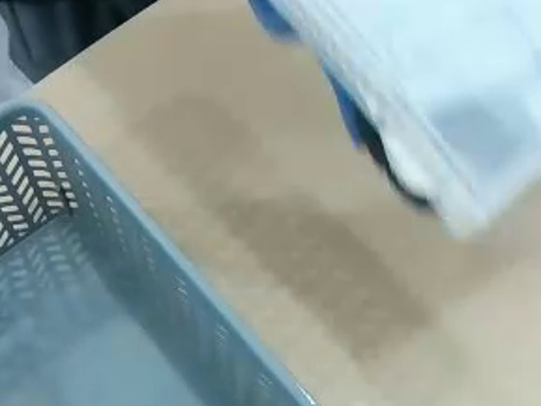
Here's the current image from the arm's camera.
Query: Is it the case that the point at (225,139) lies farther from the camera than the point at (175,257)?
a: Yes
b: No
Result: a
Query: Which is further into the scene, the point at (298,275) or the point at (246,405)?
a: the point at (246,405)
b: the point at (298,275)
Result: b
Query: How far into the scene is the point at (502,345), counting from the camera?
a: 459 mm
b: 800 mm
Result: a
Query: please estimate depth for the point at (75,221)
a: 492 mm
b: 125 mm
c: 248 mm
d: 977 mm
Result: a
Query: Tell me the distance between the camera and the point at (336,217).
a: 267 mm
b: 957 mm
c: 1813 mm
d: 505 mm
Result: d
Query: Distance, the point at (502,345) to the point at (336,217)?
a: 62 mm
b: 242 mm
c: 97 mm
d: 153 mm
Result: d
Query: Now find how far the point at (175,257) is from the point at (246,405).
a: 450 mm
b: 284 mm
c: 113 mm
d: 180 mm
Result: c
